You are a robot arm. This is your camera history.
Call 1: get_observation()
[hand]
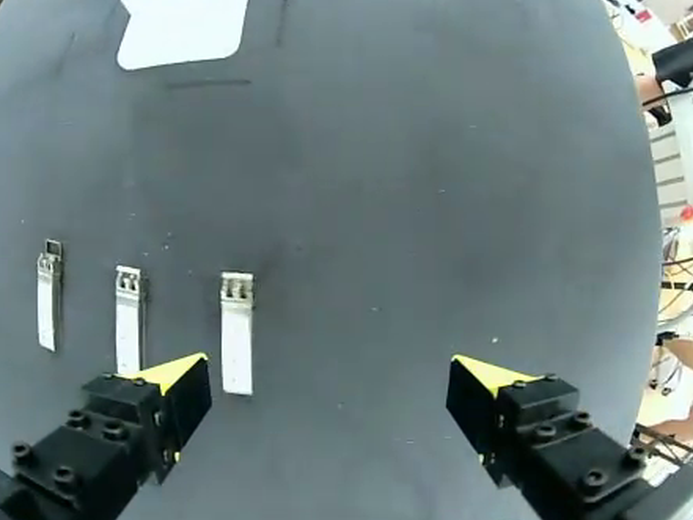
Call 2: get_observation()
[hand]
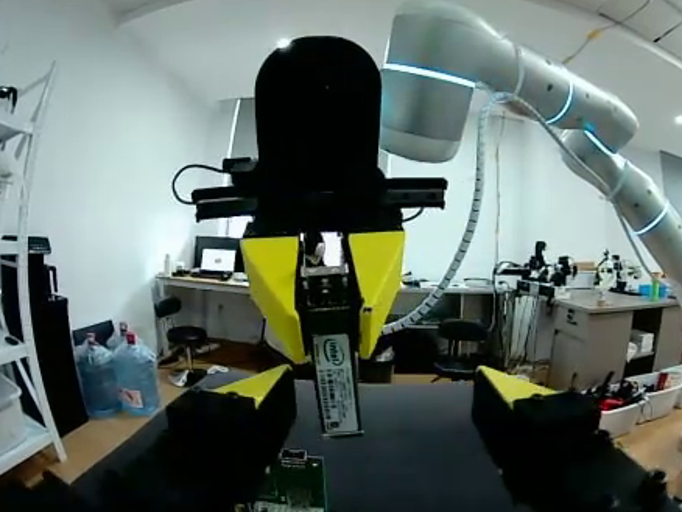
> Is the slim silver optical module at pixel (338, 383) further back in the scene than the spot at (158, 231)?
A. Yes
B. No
B.
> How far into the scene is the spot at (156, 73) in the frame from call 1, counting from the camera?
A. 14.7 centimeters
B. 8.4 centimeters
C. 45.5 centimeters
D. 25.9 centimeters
A.
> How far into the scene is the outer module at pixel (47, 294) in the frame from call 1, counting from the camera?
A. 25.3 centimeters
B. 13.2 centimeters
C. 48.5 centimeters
B.
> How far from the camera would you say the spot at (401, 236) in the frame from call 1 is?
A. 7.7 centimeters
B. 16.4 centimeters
B.
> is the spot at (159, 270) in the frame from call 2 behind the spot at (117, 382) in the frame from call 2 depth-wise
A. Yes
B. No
A.
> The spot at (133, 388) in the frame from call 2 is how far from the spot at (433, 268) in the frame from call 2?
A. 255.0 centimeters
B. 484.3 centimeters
A.
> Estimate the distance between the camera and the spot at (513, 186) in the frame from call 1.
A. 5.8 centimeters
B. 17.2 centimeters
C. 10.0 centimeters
B.
